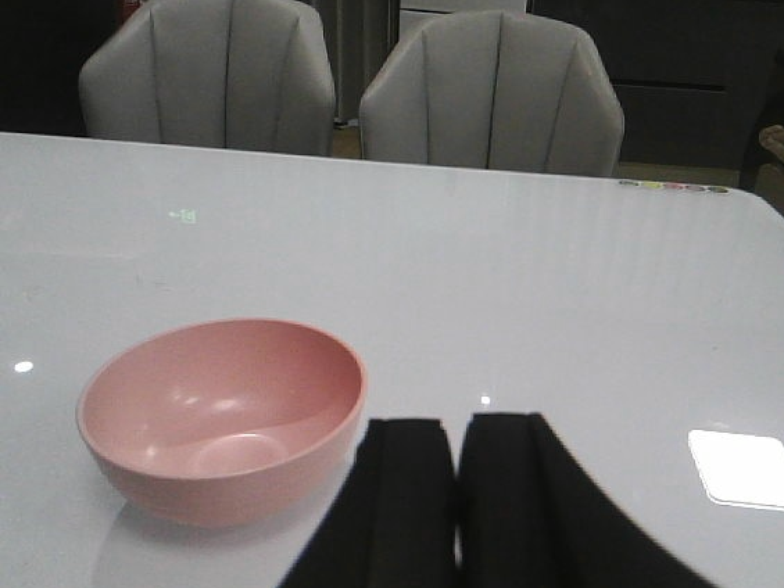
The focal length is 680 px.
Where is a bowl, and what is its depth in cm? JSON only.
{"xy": [214, 422], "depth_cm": 37.1}
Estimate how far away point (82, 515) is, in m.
0.330
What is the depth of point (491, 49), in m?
1.250
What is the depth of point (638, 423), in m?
0.420
